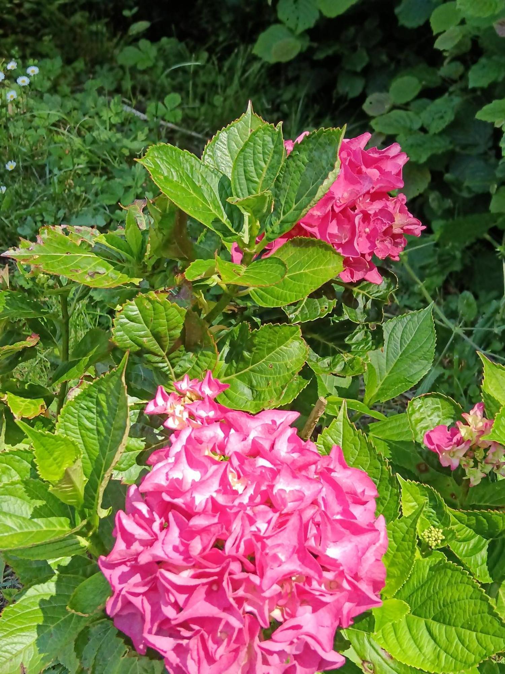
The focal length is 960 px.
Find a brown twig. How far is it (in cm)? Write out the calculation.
Location: (313, 418)
Edges: (303, 439), (324, 397)
Size in pixels = √((324 - 303)² + (439 - 397)²) = 47 px
Actual size ≈ 3.5 cm
Depth = focal length · actual size / size in pixels = 960 · 3.5 / 47 = 71.5 cm
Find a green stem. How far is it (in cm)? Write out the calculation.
Location: (64, 347)
Edges: (57, 416), (65, 294)
Size in pixels = √((65 - 57)² + (416 - 294)²) = 122 px
Actual size ≈ 9.9 cm
Depth = focal length · actual size / size in pixels = 960 · 9.9 / 122 = 77.9 cm
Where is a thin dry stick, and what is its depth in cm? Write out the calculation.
Location: (162, 122)
Edges: (122, 108), (205, 138)
Size in pixels = √((205 - 122)² + (138 - 108)²) = 88 px
Actual size ≈ 17.2 cm
Depth = focal length · actual size / size in pixels = 960 · 17.2 / 88 = 187.6 cm
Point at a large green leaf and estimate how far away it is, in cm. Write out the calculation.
Location: (98, 429)
Edges: (91, 515), (125, 356)
Size in pixels = √((125 - 91)² + (515 - 356)²) = 163 px
Actual size ≈ 10.7 cm
Depth = focal length · actual size / size in pixels = 960 · 10.7 / 163 = 63.0 cm
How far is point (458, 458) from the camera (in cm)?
72.0
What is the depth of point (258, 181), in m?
0.678
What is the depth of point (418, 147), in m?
1.589
